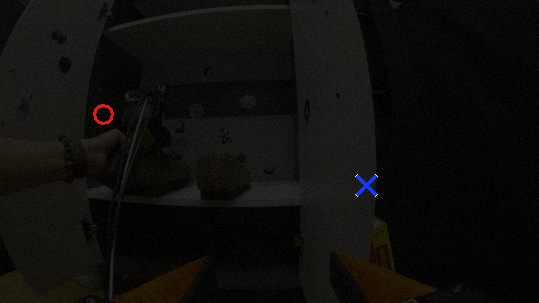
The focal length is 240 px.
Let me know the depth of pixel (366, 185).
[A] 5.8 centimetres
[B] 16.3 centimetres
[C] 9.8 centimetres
[B]
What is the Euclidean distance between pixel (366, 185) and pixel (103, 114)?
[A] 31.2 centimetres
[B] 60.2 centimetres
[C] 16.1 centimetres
[B]
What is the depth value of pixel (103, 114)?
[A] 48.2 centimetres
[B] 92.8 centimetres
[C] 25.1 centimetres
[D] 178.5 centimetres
[A]
